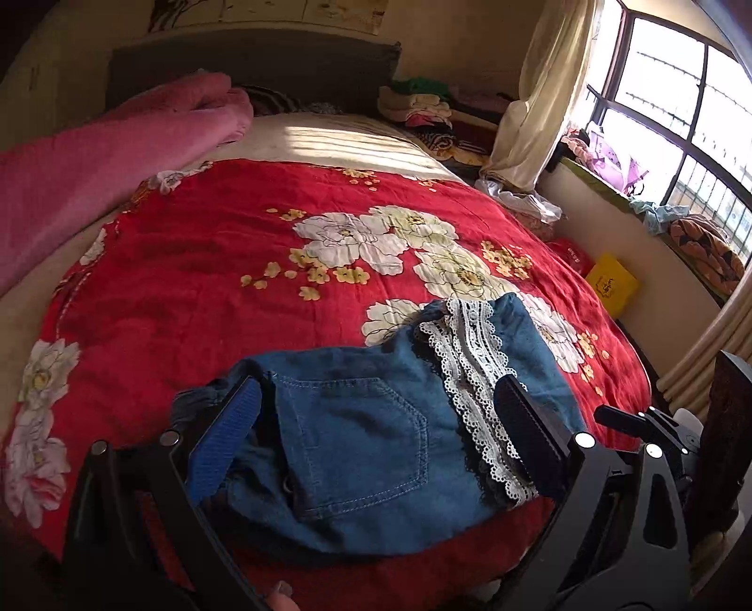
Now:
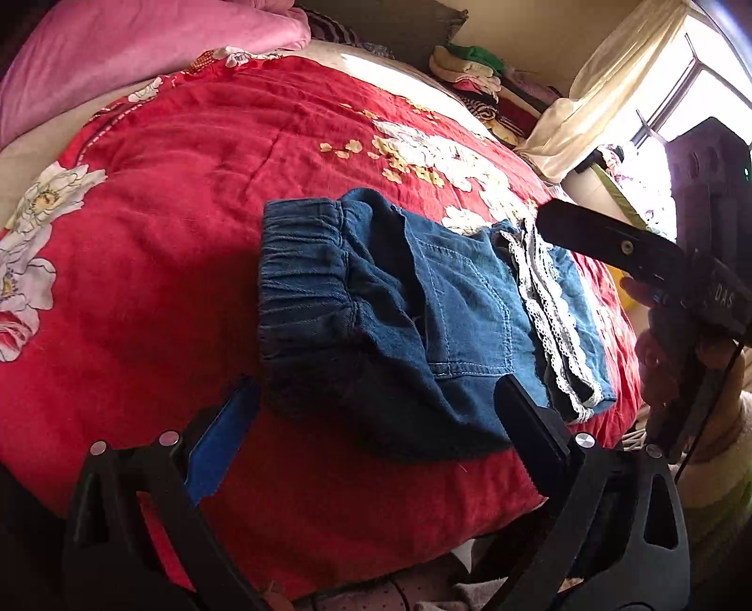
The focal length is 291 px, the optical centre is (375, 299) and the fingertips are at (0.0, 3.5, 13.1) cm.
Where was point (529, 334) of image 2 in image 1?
[458, 431]
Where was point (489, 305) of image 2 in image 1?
[394, 425]
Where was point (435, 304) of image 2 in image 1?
[300, 465]
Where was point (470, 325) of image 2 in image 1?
[354, 464]
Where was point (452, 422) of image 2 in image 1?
[321, 553]
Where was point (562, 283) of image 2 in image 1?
[508, 349]
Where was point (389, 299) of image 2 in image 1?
[254, 475]
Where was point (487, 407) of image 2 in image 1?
[366, 532]
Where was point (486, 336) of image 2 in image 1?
[388, 459]
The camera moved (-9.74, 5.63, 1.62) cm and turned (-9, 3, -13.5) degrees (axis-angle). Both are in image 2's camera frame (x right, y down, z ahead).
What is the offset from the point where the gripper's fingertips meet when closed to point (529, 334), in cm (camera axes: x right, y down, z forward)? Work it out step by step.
Match in image 1: (458, 431)
Lens distortion: too large to triangulate
Depth ≈ 21.9 cm
Right of the camera ≈ 13.0 cm
Down from the camera ≈ 3.0 cm
From the fingertips = (right, down, depth) − fingertips = (13.0, 3.0, 21.9) − (0.0, 3.5, 13.1) = (13.0, -0.5, 8.8) cm
Would closing now pinch that exact spot? no
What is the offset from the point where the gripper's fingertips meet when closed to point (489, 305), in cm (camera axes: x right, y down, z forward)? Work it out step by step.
Match in image 1: (394, 425)
Lens distortion: small
Without the rotation = (394, 425) rotated by (9, -3, 13.5) degrees = (355, 373)
Shift in x = 355 − 489 = -134 px
Pixels from centre = 355 − 375 = -20 px
Depth = (focal length × move right − pixels from centre × move ahead) / shift = (291 × (-9.74) − (-20) × 1.62) / (-134) = (-2834.34 − (-32.4)) / (-134) = -2801.94 / (-134) = 20.9 cm
Right of the camera ≈ 8.7 cm
Down from the camera ≈ 0.5 cm
From the fingertips = (right, down, depth) − fingertips = (8.7, 0.5, 20.9) − (0.0, 3.5, 13.1) = (8.7, -3.0, 7.8) cm
Would closing now pinch that exact spot? no
